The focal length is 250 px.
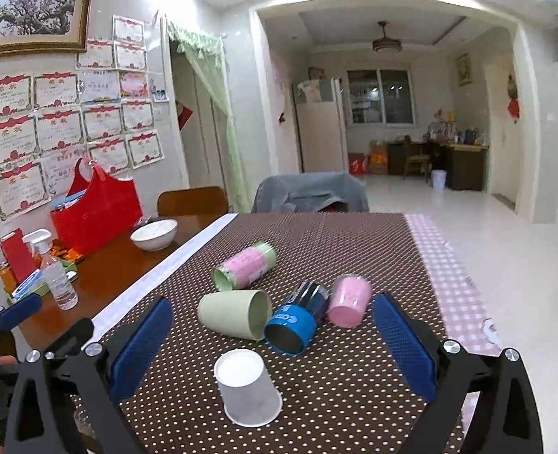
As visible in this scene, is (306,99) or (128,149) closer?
(128,149)

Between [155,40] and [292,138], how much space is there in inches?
91.90

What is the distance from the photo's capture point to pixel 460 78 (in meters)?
2.925

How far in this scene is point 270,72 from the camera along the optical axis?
2332mm

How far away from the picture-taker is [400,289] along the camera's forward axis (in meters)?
0.428

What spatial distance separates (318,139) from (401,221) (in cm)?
326.8

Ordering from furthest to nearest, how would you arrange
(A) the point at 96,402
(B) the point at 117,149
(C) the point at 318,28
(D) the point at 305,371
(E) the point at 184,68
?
(C) the point at 318,28
(E) the point at 184,68
(B) the point at 117,149
(D) the point at 305,371
(A) the point at 96,402

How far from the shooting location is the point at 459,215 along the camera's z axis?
7.490ft

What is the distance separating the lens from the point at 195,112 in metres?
2.251

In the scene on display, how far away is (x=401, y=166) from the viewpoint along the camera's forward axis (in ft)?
13.159

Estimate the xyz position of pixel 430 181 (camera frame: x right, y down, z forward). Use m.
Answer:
(2.487, -0.738, 3.523)

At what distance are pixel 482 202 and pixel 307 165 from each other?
107.47 inches

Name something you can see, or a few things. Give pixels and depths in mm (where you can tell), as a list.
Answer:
- white paper cup (248, 388): 207 mm
- pink cup (348, 306): 345 mm
- blue can (295, 323): 315 mm
- dotted brown tablecloth (336, 445)
- pink-and-green cup (245, 265): 483 mm
- pale green cup (235, 313): 337 mm

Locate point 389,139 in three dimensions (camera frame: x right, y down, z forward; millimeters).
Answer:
(2161, -1698, 4338)

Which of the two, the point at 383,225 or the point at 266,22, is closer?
the point at 383,225

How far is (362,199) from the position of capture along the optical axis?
1016 millimetres

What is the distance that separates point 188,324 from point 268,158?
7.327ft

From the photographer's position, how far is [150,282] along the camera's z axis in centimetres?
55.1
